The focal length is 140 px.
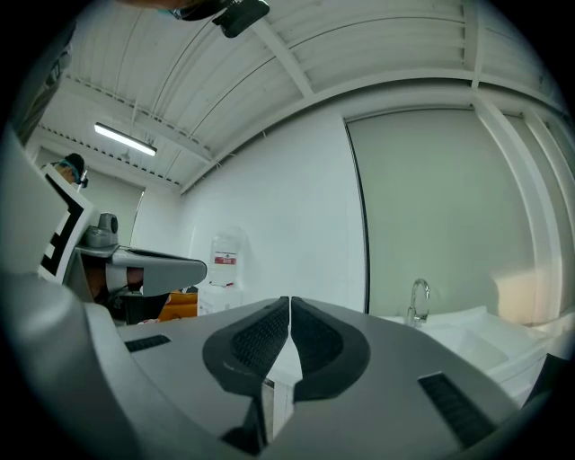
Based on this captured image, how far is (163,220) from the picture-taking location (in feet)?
8.845

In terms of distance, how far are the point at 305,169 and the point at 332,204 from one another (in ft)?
1.377

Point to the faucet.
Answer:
[413, 313]

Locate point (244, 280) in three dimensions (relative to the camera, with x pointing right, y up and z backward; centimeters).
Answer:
(-38.7, -44.5, -112.0)

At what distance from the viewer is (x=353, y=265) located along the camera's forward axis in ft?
2.326

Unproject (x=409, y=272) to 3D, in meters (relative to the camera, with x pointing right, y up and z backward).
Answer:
(0.723, -0.257, -0.639)

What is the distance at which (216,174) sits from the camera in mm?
2127

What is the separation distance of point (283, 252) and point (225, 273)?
0.545 metres

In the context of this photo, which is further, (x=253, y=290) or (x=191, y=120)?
(x=191, y=120)

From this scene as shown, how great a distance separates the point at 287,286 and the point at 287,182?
835 mm

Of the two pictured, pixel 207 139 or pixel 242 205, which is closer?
pixel 242 205

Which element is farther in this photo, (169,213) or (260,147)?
(169,213)

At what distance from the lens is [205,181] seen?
7.740 feet

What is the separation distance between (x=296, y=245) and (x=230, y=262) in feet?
1.935

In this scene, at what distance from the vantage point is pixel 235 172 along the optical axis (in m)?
1.712

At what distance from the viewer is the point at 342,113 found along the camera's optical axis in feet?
3.539

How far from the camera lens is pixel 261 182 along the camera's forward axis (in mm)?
1331

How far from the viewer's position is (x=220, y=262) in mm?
1028
